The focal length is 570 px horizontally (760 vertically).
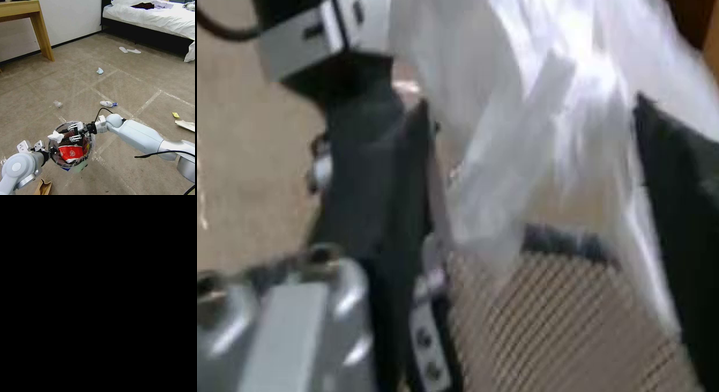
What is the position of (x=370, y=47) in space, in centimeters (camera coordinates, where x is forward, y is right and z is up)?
(18.0, -2.7, 3.6)

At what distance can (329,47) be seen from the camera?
0.595 ft

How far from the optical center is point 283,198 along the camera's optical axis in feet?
2.98

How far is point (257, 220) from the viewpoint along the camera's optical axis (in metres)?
0.86

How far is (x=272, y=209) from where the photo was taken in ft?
2.90

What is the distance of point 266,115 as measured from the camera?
3.518 ft

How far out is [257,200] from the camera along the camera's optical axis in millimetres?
894

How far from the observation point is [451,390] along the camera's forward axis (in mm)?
213

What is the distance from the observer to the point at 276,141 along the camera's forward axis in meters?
1.01

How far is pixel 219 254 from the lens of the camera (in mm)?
798
